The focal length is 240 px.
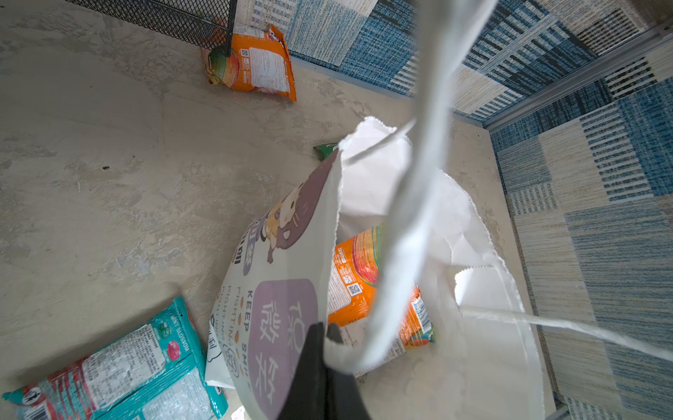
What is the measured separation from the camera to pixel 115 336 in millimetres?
261

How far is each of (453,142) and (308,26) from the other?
46.0 centimetres

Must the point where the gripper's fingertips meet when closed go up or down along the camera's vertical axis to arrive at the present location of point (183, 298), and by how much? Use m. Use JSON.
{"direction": "down", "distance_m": 0.062}

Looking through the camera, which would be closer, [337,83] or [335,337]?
[335,337]

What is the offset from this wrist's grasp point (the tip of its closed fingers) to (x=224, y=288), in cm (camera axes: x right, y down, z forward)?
(-9.7, 2.9, 14.1)

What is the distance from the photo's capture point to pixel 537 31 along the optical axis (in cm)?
48.4

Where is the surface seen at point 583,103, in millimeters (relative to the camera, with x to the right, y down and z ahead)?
(653, -232, 585)

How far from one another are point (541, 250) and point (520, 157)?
0.26 meters

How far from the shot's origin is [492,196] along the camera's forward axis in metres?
0.66

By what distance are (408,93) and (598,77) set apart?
0.44 m

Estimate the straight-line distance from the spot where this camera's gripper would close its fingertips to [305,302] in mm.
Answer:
16

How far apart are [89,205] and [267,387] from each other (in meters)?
0.30

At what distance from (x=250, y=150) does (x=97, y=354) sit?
0.945 feet

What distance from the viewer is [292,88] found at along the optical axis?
1.404 ft

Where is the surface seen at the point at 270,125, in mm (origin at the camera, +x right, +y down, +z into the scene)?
(-91, -126, 408)

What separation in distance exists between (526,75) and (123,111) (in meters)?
0.86

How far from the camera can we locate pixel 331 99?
484mm

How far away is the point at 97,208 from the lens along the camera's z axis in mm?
279

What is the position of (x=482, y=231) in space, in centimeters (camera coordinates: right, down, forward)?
(13.0, 2.2, 19.1)

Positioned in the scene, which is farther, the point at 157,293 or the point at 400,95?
the point at 400,95

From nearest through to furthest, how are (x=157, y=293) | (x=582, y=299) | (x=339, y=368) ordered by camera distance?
(x=339, y=368)
(x=157, y=293)
(x=582, y=299)

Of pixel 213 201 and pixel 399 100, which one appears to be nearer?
pixel 213 201

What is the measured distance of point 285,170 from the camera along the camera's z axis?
0.40 metres

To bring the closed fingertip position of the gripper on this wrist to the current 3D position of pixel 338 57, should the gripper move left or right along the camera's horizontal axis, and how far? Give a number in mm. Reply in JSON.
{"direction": "right", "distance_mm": 34}

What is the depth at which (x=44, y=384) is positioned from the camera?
0.21m

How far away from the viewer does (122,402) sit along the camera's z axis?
231mm

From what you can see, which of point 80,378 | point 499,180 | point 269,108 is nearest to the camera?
point 80,378
